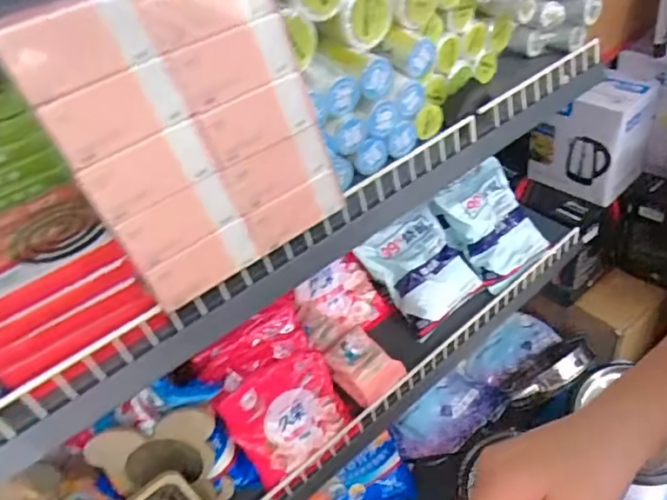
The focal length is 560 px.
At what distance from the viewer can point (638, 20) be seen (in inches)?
40.74

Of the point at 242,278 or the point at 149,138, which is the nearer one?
the point at 149,138

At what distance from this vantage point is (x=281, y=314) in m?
0.91

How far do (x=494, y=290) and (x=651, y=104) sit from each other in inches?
19.02

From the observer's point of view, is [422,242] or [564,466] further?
[422,242]

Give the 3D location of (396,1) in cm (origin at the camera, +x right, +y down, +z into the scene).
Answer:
(7.6, -29.3, 67.6)

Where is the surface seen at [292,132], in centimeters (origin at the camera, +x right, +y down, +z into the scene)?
(-3.7, -11.3, 56.2)

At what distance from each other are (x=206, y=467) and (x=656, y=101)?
3.356 feet

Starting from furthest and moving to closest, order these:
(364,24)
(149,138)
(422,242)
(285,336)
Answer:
(422,242), (285,336), (364,24), (149,138)

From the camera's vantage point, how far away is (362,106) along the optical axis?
692 mm

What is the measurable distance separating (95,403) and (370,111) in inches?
17.10

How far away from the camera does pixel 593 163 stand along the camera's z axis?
1094 millimetres

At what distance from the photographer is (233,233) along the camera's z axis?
0.57 meters

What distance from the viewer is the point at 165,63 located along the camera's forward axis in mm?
480

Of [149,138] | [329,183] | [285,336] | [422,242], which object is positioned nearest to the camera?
[149,138]

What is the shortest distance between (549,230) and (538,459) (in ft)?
2.78

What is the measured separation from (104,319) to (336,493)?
684 millimetres

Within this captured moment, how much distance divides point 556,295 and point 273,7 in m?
0.93

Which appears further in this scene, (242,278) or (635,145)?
(635,145)

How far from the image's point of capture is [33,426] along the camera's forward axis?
1.832 ft

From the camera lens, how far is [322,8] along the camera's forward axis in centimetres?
64.2

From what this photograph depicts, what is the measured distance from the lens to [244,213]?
1.871 feet

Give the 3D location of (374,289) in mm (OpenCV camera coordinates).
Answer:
(76, 72, 1024)
